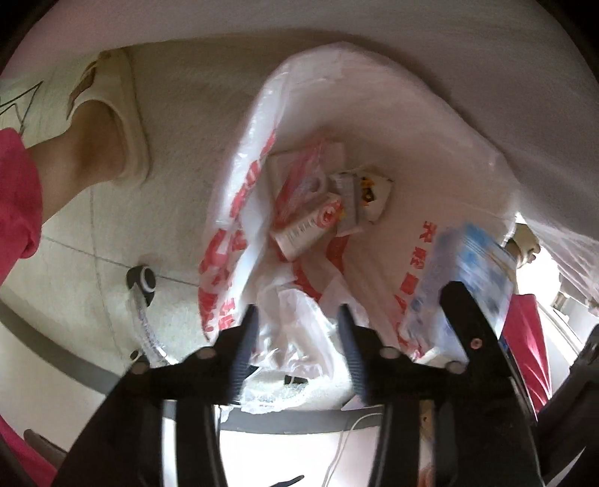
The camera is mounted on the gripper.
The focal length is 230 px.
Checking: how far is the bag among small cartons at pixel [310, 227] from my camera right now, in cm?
27.4 centimetres

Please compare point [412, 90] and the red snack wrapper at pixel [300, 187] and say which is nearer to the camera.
Point [412, 90]

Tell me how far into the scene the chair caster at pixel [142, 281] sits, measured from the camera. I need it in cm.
32.0 centimetres

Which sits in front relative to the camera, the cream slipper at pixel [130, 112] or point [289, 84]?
Point [289, 84]

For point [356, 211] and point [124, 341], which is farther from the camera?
Point [124, 341]

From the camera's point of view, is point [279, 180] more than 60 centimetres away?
No

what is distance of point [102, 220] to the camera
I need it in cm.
29.6 centimetres

